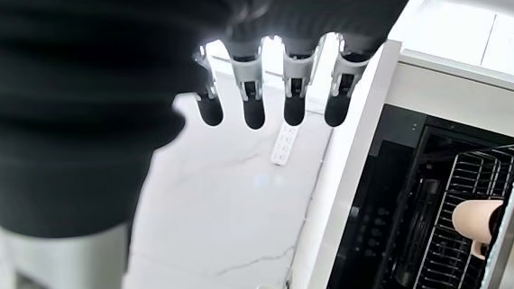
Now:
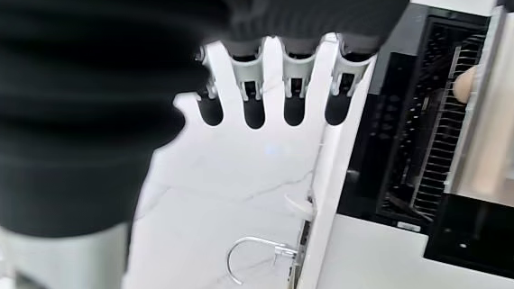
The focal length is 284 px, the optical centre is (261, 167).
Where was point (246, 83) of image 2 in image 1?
on the gripper
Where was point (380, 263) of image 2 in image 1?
out of view
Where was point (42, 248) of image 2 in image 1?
on the gripper
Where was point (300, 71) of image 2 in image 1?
on the gripper
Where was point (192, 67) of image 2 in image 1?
on the gripper
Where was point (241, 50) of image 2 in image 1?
on the gripper
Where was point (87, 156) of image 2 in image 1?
on the gripper
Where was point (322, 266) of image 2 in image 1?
out of view
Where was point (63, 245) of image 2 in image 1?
on the gripper
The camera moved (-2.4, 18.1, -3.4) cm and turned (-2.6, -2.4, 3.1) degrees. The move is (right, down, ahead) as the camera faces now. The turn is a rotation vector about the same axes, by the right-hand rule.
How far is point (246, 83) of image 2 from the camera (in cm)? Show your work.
In image 1: it moves with the camera, so can't triangulate
Depth ≈ 15.7 cm
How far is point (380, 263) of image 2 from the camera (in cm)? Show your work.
In image 1: out of view, so can't triangulate
Depth ≈ 60.4 cm
